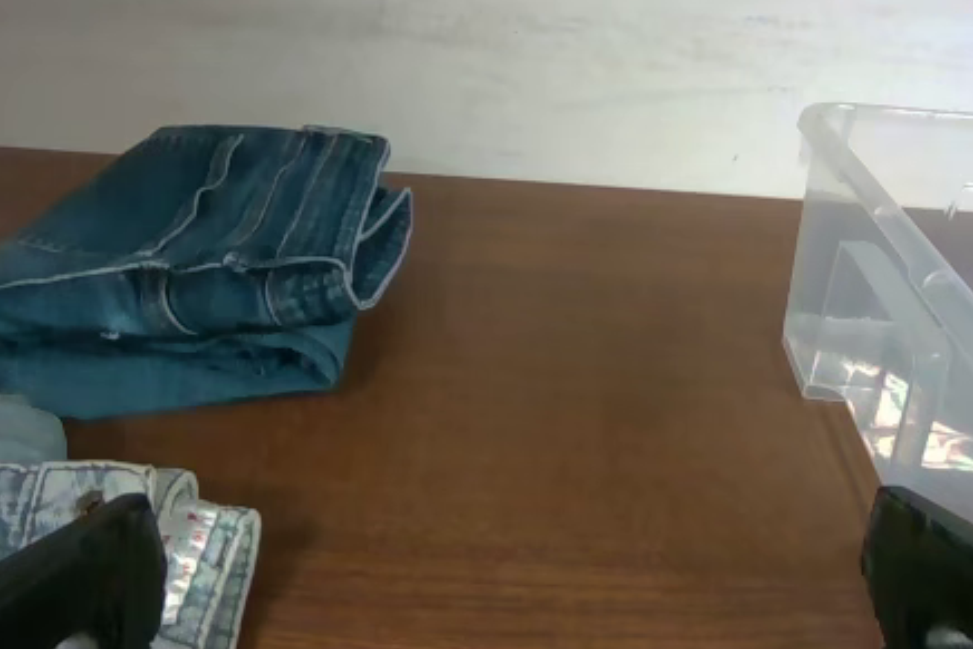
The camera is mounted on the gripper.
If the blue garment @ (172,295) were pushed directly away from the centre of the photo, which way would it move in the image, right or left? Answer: left
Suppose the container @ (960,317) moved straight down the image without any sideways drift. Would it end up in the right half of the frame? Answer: yes
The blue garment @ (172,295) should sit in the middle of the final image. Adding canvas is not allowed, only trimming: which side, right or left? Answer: right
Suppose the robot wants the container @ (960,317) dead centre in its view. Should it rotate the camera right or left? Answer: right
